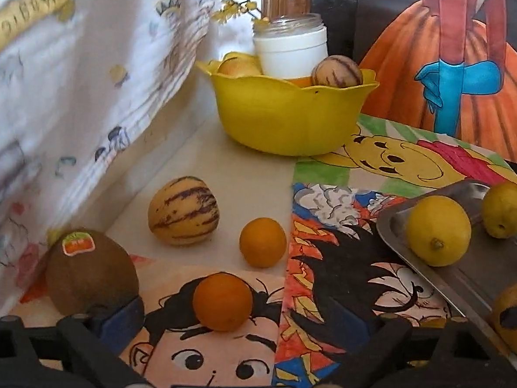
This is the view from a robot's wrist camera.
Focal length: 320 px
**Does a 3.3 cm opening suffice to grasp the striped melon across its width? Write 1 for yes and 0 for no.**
0

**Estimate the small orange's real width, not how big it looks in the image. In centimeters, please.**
3.5

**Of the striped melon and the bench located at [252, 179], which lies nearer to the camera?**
striped melon

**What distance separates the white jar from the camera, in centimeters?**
28.9

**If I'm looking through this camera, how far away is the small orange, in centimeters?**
17.1

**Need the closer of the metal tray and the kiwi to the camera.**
kiwi

